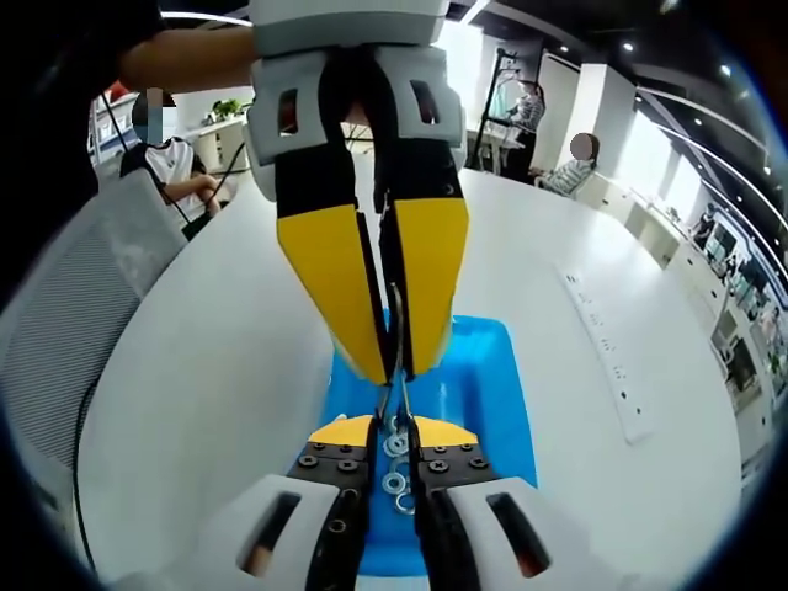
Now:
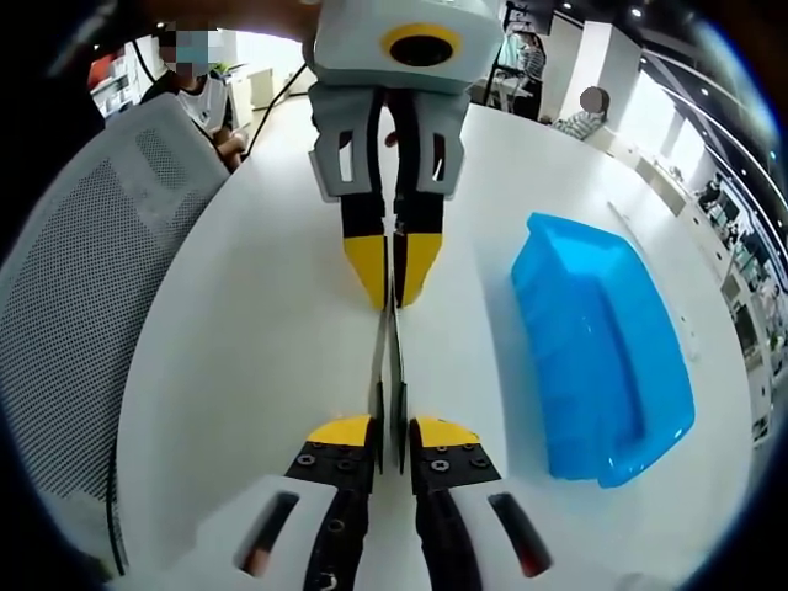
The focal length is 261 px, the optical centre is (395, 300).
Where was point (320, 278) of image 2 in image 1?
[208, 347]
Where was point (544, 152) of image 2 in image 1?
[489, 213]
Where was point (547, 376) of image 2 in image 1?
hidden
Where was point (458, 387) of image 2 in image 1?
[266, 444]
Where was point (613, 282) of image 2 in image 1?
[484, 369]
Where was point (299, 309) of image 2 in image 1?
[191, 366]
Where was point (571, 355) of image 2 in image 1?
hidden
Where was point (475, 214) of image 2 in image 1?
hidden
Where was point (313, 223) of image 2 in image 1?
[220, 301]
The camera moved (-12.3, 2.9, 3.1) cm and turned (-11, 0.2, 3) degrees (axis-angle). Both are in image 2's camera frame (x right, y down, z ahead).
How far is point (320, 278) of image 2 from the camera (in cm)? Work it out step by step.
Match in image 1: (208, 347)
Lens distortion: too large to triangulate
Depth by eye ≈ 16.9 cm
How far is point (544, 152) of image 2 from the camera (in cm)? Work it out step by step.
Match in image 1: (489, 213)
Lens distortion: too large to triangulate
Depth by eye ≈ 38.6 cm
